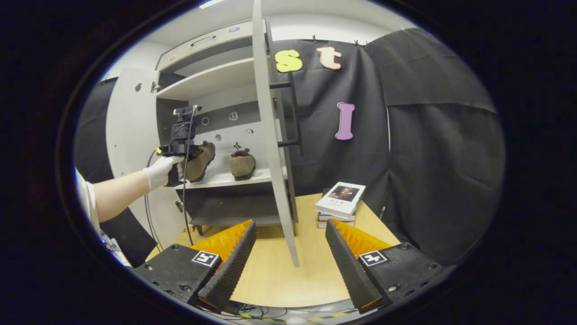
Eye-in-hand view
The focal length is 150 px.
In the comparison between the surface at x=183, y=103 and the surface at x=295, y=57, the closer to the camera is the surface at x=183, y=103.
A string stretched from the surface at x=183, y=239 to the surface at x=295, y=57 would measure 149.2 cm.
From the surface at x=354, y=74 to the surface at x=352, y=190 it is 93.2 cm.
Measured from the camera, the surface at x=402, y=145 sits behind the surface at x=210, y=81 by 33.9 cm.
